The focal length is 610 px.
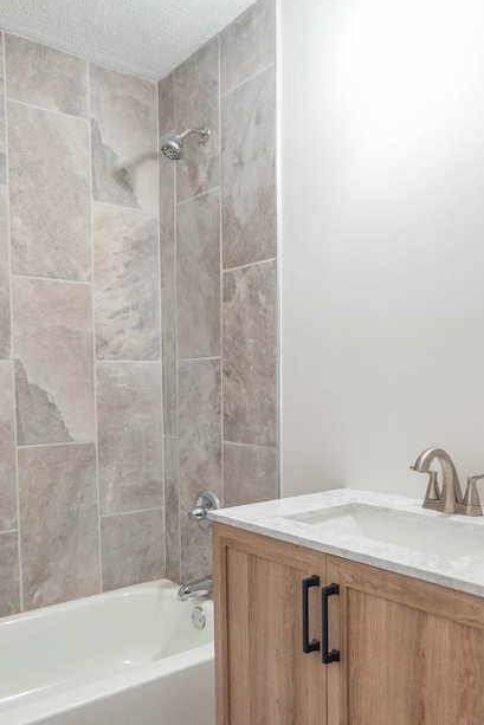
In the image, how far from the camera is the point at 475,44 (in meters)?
1.48

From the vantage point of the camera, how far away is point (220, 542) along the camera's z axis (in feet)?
4.66

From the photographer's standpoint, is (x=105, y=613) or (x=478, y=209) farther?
(x=105, y=613)

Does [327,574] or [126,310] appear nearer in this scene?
[327,574]

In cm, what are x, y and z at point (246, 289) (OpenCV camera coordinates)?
(2, -25, 214)

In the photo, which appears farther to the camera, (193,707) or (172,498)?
(172,498)

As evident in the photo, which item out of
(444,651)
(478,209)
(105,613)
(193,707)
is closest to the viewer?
(444,651)

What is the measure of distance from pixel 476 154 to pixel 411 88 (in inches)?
11.4

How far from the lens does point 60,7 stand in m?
2.14

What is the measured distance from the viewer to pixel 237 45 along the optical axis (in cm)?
222

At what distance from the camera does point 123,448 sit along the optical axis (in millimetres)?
2512

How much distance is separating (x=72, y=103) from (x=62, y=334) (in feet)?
2.84

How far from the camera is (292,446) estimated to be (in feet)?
6.42

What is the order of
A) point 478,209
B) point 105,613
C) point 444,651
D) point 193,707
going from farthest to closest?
point 105,613 → point 193,707 → point 478,209 → point 444,651

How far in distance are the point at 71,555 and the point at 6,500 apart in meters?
0.34

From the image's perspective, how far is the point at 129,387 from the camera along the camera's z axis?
8.33ft

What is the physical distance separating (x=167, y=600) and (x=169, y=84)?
2.08 metres

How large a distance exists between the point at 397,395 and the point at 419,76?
808 millimetres

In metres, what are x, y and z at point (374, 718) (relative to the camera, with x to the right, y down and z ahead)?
(0.24, 0.65, 1.05)

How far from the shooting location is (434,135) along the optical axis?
1563 mm

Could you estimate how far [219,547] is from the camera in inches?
55.9

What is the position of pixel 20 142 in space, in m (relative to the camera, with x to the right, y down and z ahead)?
(-0.79, -0.78, 2.30)

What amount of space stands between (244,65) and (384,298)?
3.44ft
